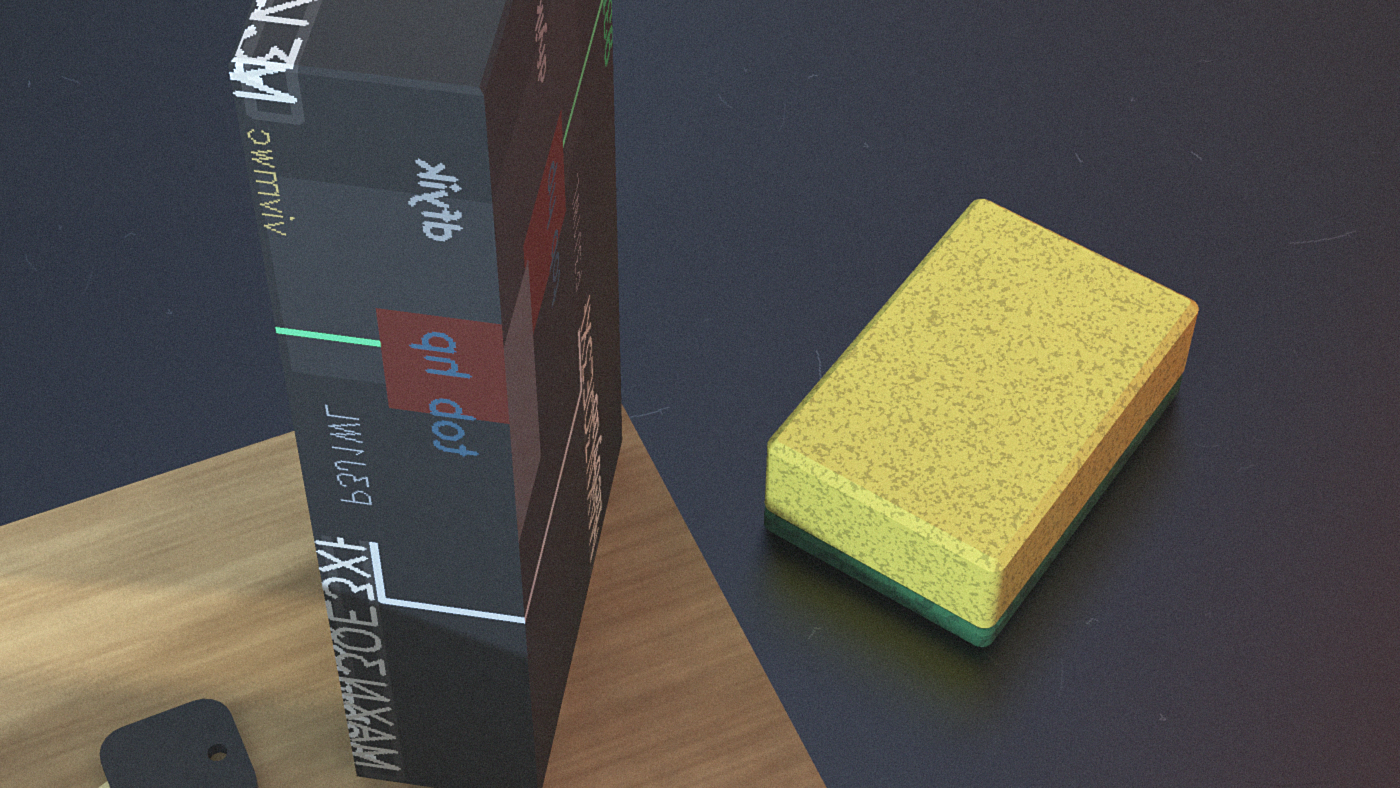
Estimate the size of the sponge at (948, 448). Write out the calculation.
Real size ≈ 9.1 cm
Edges: (853, 577), (1094, 252)
Size in pixels = √((1094 − 853)² + (577 − 252)²) = 405 px
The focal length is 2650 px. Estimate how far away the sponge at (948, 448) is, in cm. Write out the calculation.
Depth = focal length × real size ÷ size in pixels = 2650 × 9.1 ÷ 405 = 59.5 cm
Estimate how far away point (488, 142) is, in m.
0.38
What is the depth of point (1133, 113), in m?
0.65
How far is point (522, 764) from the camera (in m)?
0.52
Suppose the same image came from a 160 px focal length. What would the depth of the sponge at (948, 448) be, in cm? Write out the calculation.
Depth = focal length × real size ÷ size in pixels = 160 × 9.1 ÷ 405 = 3.6 cm
